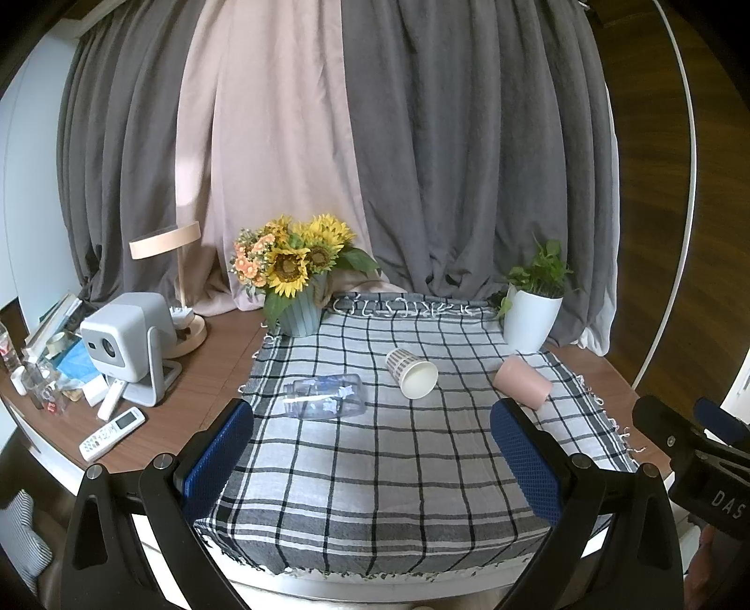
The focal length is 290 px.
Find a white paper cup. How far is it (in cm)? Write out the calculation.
Location: (415, 376)
Edges: (401, 390), (417, 356)
Span in pixels = √((417 - 401)² + (390 - 356)²) = 38 px
Physical span ≈ 6.3 cm
Distance from the camera = focal length × physical span / span in pixels = 290 × 6.3 / 38 = 48.1 cm
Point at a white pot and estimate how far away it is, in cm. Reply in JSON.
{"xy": [529, 320], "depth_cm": 58.2}
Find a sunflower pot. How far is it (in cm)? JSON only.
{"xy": [300, 318], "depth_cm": 63.7}
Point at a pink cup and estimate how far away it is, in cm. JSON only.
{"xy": [516, 380], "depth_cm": 46.5}
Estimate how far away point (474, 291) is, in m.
0.745
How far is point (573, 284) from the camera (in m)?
0.598
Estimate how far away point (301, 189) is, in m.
0.636
